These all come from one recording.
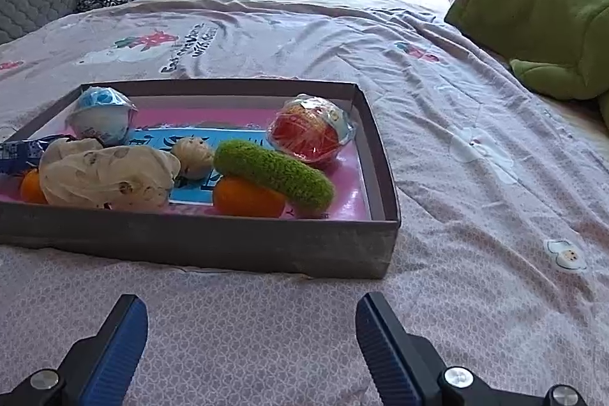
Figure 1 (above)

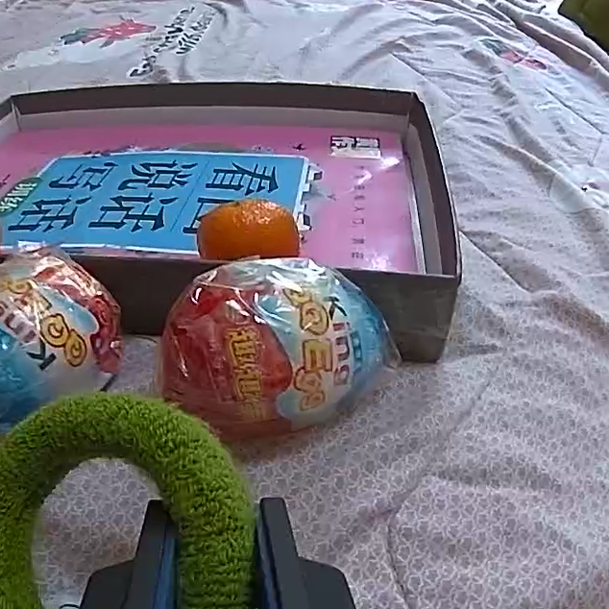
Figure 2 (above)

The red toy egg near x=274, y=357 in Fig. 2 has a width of 73 mm.
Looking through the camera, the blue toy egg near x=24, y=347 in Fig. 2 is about 161 mm away.
